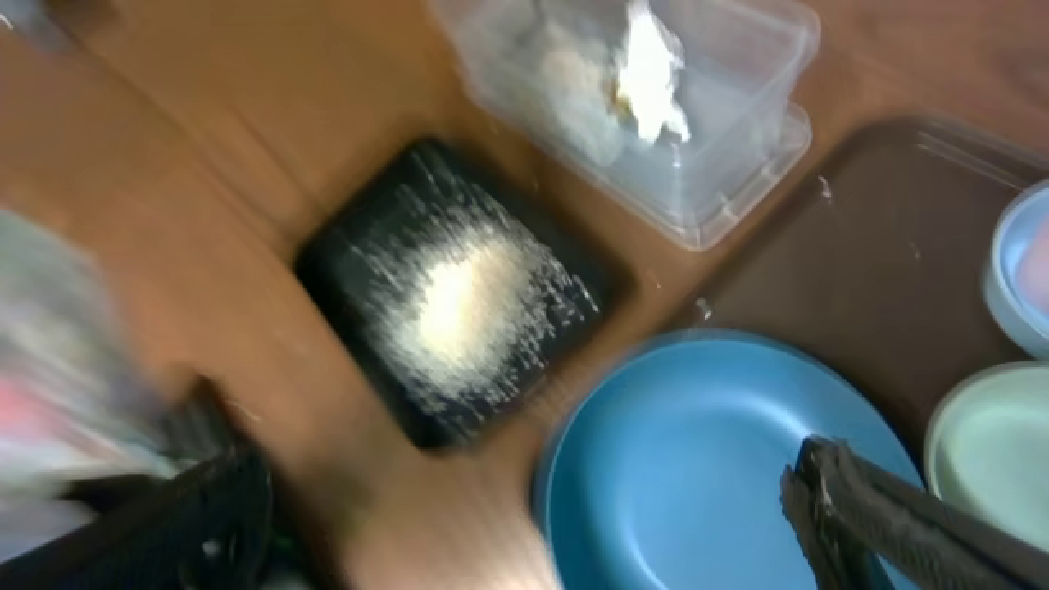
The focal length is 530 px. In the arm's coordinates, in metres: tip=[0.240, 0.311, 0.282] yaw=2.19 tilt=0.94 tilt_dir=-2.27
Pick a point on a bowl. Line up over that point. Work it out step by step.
Bowl: at (1021, 320)
Spot straight below the gripper: (666, 539)
Gap right in the picture ≈ 0.204 m
Gap up in the picture ≈ 0.105 m
Picture right, in the arm's axes = (cos(yaw), sin(yaw)) = (cos(2.19), sin(2.19)) = (-0.580, 0.814)
Picture up, in the arm's axes = (-sin(yaw), cos(yaw)) = (-0.814, -0.580)
Move = gap right * picture right + gap up * picture up = 0.204 * (-0.580, 0.814) + 0.105 * (-0.814, -0.580) = (-0.204, 0.105) m
Target = tip + move = (0.240, 0.311) + (-0.204, 0.105) = (0.036, 0.416) m
Distance to move = sqrt((-0.204)^2 + 0.105^2) = 0.229 m
Lined up to begin with (within 0.02 m)? 0.229 >= 0.02, so no
